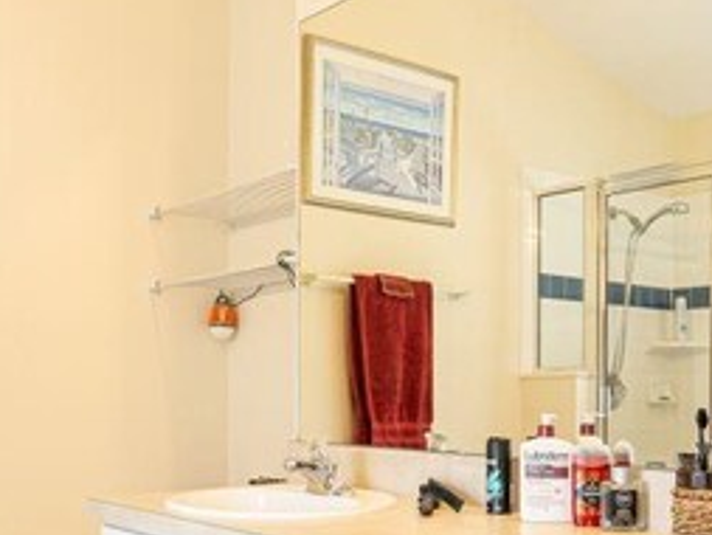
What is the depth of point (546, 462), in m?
1.802
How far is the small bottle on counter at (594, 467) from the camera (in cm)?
174.3
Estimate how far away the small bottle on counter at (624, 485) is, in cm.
170.1
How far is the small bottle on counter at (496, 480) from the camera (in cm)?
193.5
